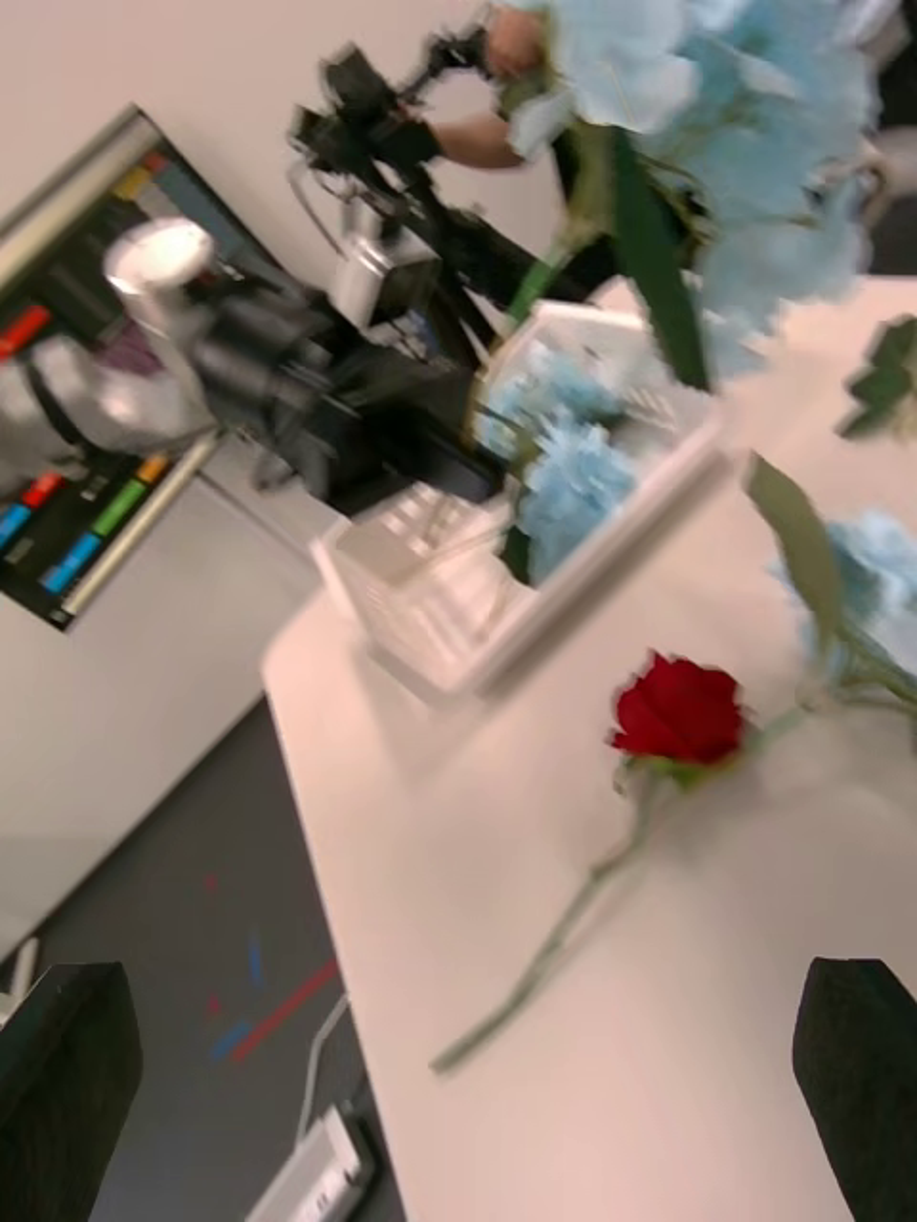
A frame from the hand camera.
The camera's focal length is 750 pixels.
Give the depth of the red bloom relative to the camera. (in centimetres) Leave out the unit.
43.8
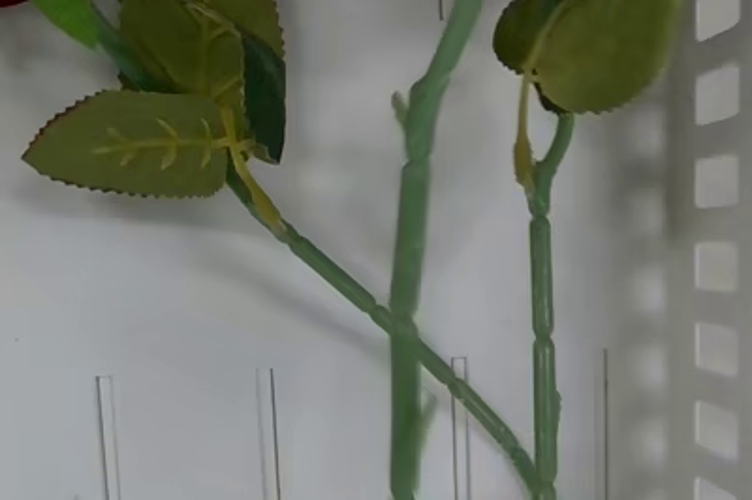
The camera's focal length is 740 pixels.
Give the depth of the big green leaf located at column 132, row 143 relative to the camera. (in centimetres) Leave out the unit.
18.4
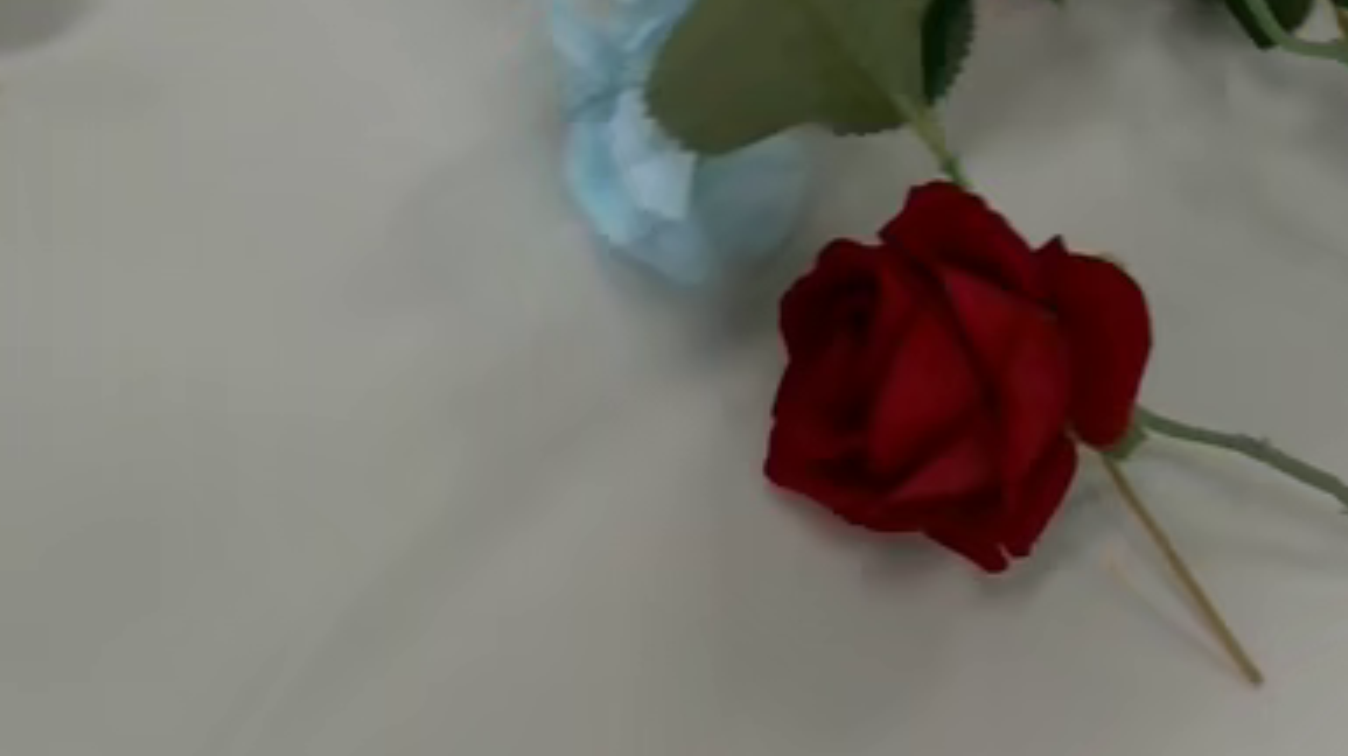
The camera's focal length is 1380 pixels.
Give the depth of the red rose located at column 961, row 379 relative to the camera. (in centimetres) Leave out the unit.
31.9
